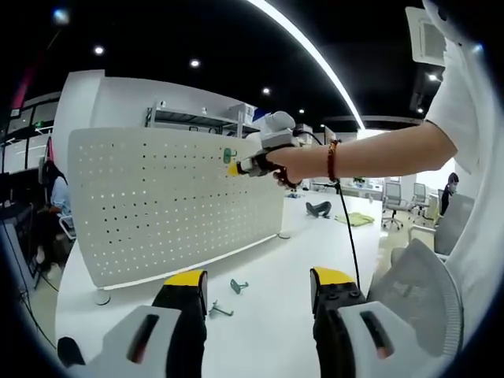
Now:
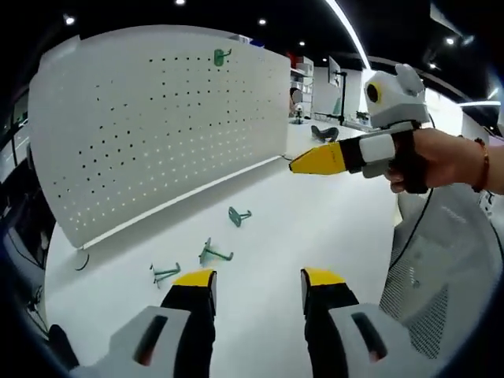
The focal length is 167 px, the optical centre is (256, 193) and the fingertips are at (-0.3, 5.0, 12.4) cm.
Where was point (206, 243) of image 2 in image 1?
[214, 303]
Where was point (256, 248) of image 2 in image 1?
[252, 310]
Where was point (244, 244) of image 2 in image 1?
[244, 307]
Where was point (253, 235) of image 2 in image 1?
[250, 301]
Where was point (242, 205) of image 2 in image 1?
[242, 278]
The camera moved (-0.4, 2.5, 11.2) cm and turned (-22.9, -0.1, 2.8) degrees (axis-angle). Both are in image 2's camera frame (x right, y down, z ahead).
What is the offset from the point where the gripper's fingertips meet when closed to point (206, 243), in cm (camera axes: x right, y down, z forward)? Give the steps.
Match in image 1: (214, 303)
Lens distortion: too large to triangulate
Depth by eye ~ 23.4 cm
Right of the camera ~ -7.3 cm
Down from the camera ~ 7.6 cm
From the fingertips = (right, down, depth) - fingertips = (-7.3, 7.6, 23.4) - (-0.3, 5.0, 12.4) = (-7.0, 2.6, 11.0) cm
Between the fingers? no
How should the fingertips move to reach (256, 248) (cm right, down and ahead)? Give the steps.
Match in image 1: (252, 310)
Lens distortion: too large to triangulate
Depth by eye ~ 25.0 cm
Right of the camera ~ 0.0 cm
Down from the camera ~ 8.6 cm
From the fingertips = (right, down, depth) - fingertips = (0.0, 8.6, 25.0) - (-0.3, 5.0, 12.4) = (0.3, 3.6, 12.6) cm
Between the fingers? no
